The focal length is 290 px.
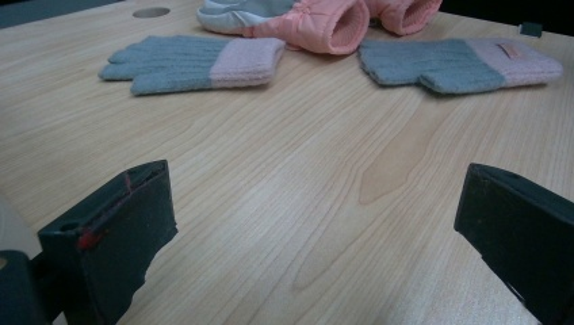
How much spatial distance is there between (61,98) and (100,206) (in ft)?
0.774

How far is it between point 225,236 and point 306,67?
0.194 metres

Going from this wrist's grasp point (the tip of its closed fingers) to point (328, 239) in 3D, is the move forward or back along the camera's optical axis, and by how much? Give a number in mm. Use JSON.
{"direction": "forward", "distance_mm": 29}

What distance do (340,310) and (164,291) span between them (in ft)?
0.241

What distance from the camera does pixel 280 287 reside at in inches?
4.91

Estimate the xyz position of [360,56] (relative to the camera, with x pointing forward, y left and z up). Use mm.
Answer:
(285, -72, 104)

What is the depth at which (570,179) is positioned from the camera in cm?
17.2

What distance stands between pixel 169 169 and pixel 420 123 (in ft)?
0.571

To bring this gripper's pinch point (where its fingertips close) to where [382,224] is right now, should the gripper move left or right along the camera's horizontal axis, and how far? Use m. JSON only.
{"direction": "right", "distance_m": 0.039}

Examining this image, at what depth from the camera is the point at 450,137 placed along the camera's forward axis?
0.201 metres

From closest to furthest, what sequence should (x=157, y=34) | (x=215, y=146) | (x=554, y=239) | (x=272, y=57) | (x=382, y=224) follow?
(x=554, y=239) → (x=382, y=224) → (x=215, y=146) → (x=272, y=57) → (x=157, y=34)

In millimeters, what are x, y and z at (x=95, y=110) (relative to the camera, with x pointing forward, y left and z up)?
(226, 148, 41)

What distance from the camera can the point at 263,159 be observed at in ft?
0.605

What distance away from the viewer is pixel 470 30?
1.165 feet

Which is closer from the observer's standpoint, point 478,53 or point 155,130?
point 155,130

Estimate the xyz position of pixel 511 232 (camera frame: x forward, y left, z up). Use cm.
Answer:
(7.2, -5.5, -1.7)

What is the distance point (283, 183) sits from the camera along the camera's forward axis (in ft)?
0.556

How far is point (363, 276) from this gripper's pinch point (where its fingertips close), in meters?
0.051

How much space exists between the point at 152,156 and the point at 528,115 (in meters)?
0.273

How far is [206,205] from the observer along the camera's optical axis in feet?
0.516

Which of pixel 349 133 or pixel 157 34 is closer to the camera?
pixel 349 133

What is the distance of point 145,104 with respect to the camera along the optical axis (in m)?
0.231

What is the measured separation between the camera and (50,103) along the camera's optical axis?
23.4cm

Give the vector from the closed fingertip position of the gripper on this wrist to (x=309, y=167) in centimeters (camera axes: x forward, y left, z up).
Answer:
(6.6, -0.4, 0.5)

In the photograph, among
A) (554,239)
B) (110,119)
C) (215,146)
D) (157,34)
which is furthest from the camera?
(157,34)

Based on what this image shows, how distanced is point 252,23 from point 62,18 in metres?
0.280

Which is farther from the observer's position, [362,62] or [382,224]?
[362,62]
